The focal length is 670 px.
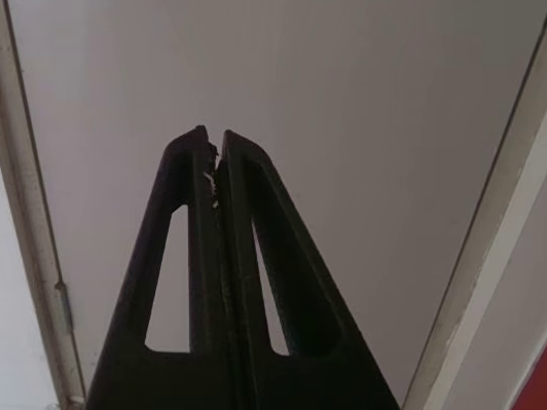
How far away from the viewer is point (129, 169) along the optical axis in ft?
2.42

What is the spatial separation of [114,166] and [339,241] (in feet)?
0.93

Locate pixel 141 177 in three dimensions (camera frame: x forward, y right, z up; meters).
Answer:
(0.742, -0.150, 0.032)

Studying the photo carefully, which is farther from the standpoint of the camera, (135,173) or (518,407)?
(518,407)

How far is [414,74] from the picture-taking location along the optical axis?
0.68 m

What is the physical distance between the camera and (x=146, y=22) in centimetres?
61.9

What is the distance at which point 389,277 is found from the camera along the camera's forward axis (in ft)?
2.86

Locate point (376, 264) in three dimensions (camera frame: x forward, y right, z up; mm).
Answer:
(856, 121, -71)

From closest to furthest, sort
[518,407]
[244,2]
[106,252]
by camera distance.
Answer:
[244,2]
[106,252]
[518,407]

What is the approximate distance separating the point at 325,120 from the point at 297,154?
5.1 cm

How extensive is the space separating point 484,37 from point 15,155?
49.4 centimetres

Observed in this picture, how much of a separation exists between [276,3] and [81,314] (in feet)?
1.71

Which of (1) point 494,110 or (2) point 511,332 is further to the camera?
(2) point 511,332

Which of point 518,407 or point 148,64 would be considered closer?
point 148,64

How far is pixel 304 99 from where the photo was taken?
68.7cm

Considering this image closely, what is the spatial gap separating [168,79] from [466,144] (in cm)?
31.6

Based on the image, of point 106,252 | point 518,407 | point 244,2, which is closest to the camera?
point 244,2

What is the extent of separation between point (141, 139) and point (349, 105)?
219 millimetres

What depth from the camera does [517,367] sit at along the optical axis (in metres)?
0.93

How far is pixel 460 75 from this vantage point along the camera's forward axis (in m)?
0.68

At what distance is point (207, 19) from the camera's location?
620mm

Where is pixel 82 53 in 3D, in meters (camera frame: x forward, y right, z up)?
(0.637, -0.188, 0.150)

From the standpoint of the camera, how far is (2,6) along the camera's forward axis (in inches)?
23.49
